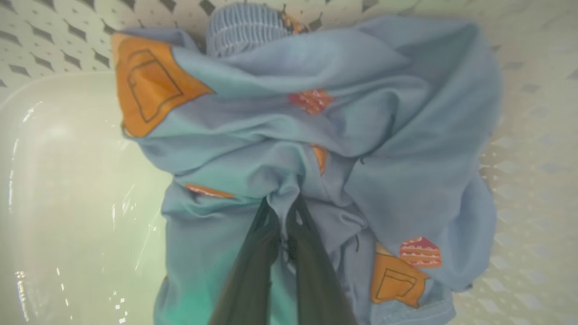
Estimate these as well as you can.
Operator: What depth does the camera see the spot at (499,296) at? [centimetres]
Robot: 15.3
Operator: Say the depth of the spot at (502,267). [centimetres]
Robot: 14.9
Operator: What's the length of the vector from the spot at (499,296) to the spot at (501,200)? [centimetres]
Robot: 8.2
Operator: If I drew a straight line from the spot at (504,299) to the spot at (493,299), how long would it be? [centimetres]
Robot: 0.9
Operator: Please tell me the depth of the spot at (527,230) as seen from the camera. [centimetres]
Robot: 13.7
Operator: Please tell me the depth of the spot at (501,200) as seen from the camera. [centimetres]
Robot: 13.3
